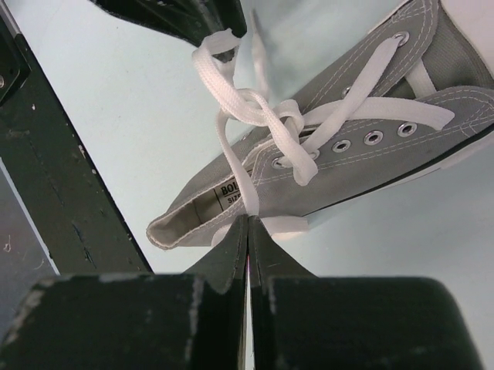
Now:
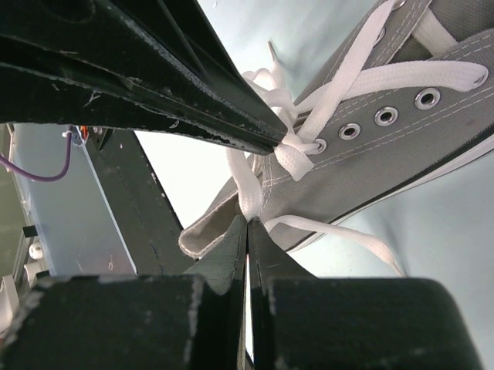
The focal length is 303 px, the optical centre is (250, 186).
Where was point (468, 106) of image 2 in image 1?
[431, 139]
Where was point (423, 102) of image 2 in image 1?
[403, 131]
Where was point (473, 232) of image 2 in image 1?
[406, 231]
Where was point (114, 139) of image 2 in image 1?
[23, 97]
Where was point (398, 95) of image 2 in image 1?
[388, 123]
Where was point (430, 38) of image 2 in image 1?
[416, 80]
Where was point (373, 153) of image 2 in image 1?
[354, 165]
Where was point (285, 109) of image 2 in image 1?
[292, 118]
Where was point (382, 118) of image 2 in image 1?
[370, 138]
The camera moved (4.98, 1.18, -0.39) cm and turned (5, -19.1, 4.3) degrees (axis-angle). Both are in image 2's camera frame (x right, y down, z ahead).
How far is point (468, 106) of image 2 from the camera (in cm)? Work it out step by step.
Match in image 1: (431, 139)
Lens distortion: small
With the camera's turn undone = (431, 139) rotated by (-5, 19.1, -4.3) degrees = (601, 133)
Parallax in x = 601 - 468 = 133 px
Pixels from centre = 601 - 250 = 351 px
Depth = (focal length * move right - pixels from centre * move ahead) / parallax = (303 * 4.98 - 351 * (-0.39)) / 133 = (1508.94 - (-136.89)) / 133 = 1645.83 / 133 = 12.4 cm
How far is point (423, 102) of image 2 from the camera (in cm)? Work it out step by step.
Match in image 1: (403, 131)
Lens distortion: small
With the camera's turn undone = (403, 131) rotated by (-5, 19.1, -4.3) degrees = (553, 128)
Parallax in x = 553 - 423 = 130 px
Pixels from centre = 553 - 250 = 303 px
Depth = (focal length * move right - pixels from centre * move ahead) / parallax = (303 * 4.98 - 303 * (-0.39)) / 130 = (1508.94 - (-118.17)) / 130 = 1627.11 / 130 = 12.5 cm
